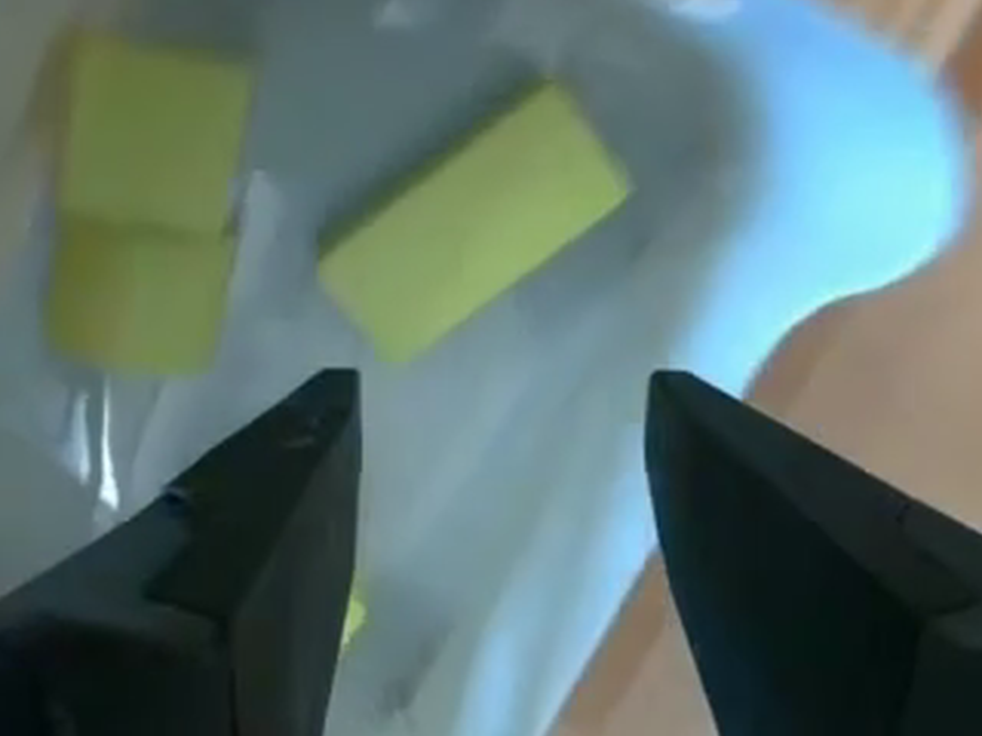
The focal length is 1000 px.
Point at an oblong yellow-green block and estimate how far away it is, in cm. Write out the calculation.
Pixel: (139, 280)
Endpoints: (46, 289), (223, 310)
Apparent size = sqrt((223 - 46)^2 + (310 - 289)^2) = 178 px
Actual size: about 3.4 cm
Distance = focal length * actual size / apparent size = 1000 * 3.4 / 178 = 19.1 cm
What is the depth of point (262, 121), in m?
0.205
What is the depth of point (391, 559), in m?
0.235
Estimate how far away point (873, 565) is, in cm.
6.5
